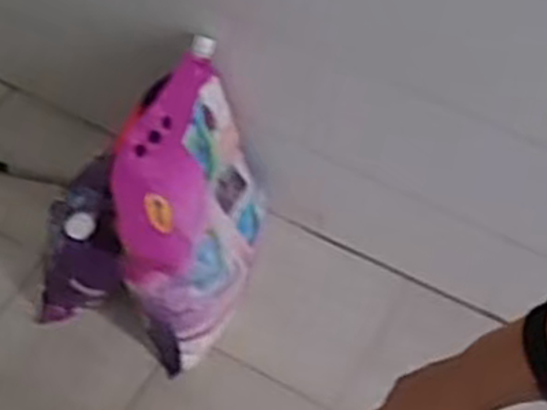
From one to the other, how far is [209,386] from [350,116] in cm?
53.0

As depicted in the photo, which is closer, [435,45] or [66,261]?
[435,45]

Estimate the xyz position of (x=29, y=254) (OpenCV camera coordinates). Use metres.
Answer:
(-0.454, 0.093, 1.859)

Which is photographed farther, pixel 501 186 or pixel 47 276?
pixel 47 276

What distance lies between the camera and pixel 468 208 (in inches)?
62.70

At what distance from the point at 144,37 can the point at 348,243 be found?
0.556 meters

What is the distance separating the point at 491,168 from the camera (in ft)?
4.854

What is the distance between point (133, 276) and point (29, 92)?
0.637m

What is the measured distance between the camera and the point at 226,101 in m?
1.691

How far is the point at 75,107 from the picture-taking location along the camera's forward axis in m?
2.006

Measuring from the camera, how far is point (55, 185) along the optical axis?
6.456 feet

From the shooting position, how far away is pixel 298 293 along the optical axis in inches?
72.68

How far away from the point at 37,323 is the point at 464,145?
33.25 inches

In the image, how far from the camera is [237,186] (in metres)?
1.741

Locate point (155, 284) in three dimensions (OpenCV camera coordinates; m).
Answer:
(-0.189, 0.128, 1.590)

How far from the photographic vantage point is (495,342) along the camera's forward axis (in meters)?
0.716

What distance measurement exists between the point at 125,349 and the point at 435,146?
672 millimetres

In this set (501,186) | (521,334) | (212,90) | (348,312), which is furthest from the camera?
(348,312)

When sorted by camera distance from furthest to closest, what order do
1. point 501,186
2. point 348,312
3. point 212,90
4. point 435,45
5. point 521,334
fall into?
point 348,312 > point 212,90 > point 501,186 > point 435,45 > point 521,334

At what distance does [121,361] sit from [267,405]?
270 mm

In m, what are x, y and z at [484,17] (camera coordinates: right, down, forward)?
(0.276, -0.245, 1.281)

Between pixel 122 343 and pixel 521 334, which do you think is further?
pixel 122 343

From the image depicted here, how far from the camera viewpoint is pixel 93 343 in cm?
178.2
